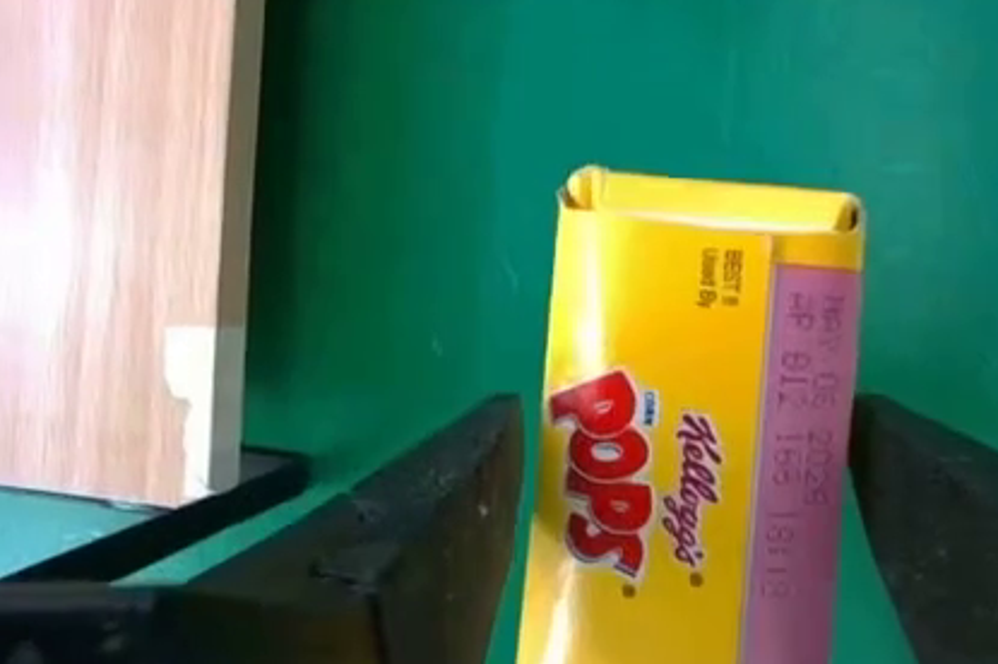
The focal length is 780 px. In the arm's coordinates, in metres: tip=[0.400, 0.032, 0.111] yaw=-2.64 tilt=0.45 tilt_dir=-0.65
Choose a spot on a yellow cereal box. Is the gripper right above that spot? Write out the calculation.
Yellow cereal box: pixel (688, 451)
Where the gripper would land: (689, 426)
Offset right in the image ≈ 0.002 m
Offset up in the image ≈ -0.001 m
Image right, in the arm's axes = (cos(yaw), sin(yaw)) = (cos(-2.64), sin(-2.64)) = (-0.877, -0.481)
Image up, in the arm's axes = (-sin(yaw), cos(yaw)) = (0.481, -0.877)
Move = offset right × image right + offset up × image up = 0.002 × (-0.877, -0.481) + (-0.001) × (0.481, -0.877) = (-0.002, 0.000) m
Goal = tip + move = (0.400, 0.032) + (-0.002, 0.000) = (0.398, 0.032) m
Length of the move = √((-0.002)² + 0.000²) = 0.002 m
Lined up (within 0.02 m)? 0.002 < 0.02, so yes
